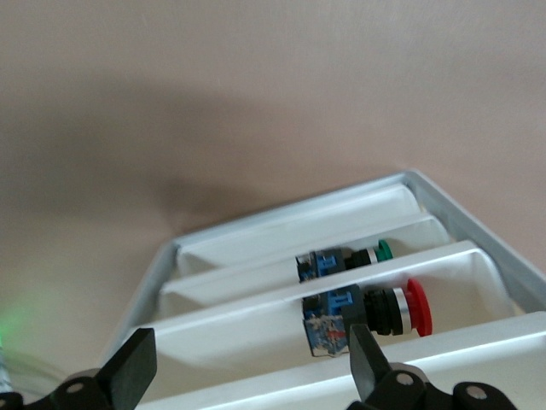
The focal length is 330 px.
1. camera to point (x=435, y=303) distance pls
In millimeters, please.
219 millimeters.
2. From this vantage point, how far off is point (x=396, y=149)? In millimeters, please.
334 millimeters.
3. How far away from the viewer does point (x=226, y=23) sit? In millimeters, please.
284 millimeters.
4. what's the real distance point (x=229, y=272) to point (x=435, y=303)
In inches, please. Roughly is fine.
7 inches.
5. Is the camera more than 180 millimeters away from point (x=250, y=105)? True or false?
True.
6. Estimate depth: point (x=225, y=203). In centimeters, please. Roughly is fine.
36 centimeters.
